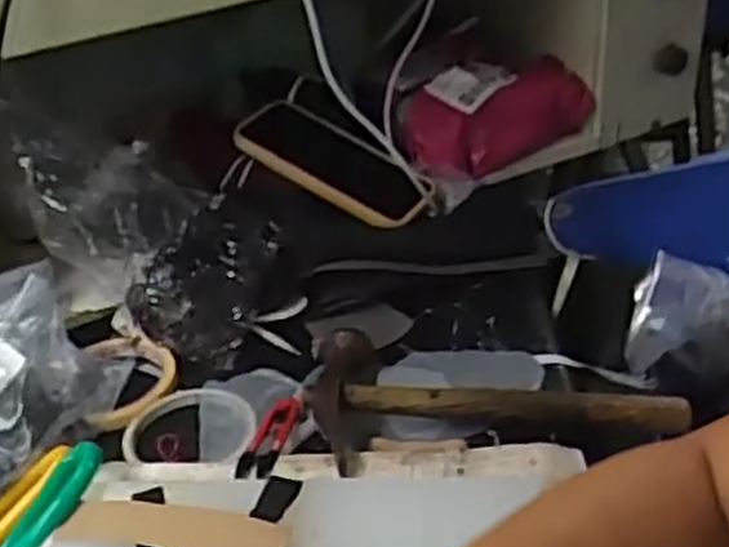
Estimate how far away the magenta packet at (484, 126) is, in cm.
82.0
